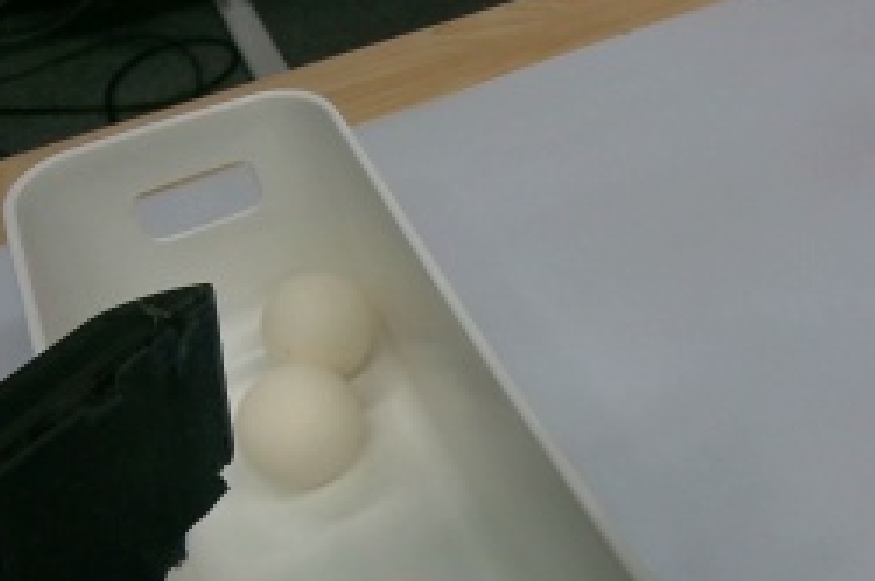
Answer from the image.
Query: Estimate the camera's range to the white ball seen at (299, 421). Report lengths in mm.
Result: The depth is 246 mm.
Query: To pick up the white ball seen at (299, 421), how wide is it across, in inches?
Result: About 1.5 in across.
